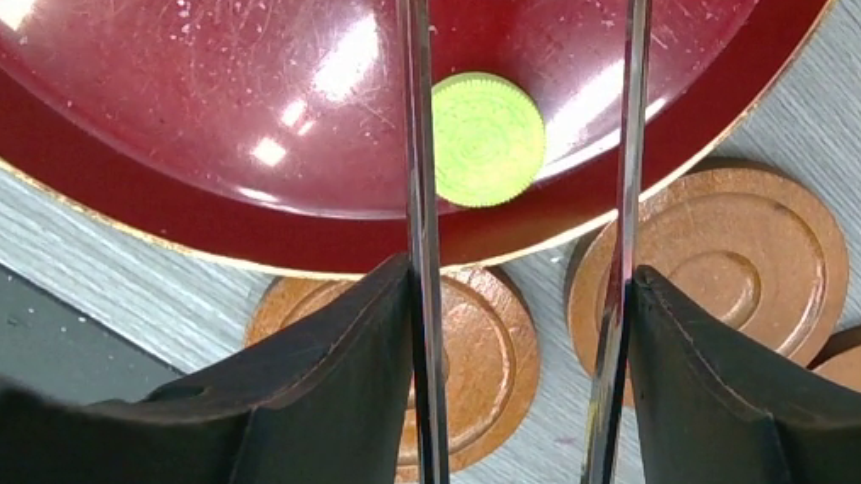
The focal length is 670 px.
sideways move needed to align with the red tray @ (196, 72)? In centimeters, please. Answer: 10.1 cm to the left
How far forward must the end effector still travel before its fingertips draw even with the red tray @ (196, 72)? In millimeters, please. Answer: 77 mm
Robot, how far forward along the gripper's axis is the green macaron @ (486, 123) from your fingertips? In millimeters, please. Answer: 71 mm
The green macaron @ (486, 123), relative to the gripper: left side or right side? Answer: Left
